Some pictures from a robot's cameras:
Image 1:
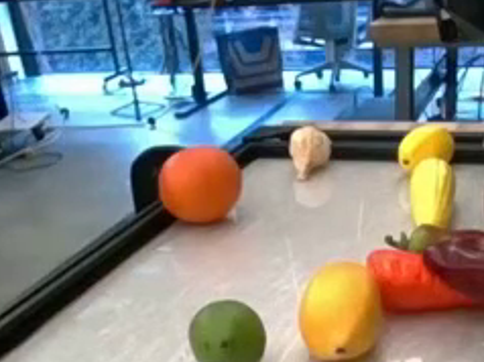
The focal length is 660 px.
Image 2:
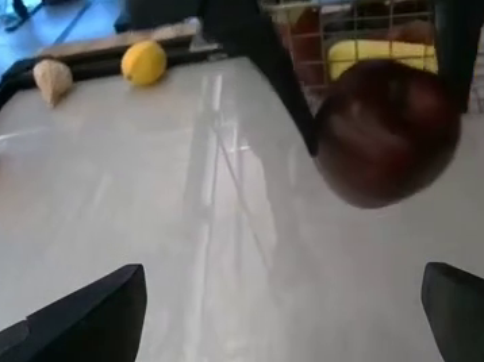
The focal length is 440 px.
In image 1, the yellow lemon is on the right.
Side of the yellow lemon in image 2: left.
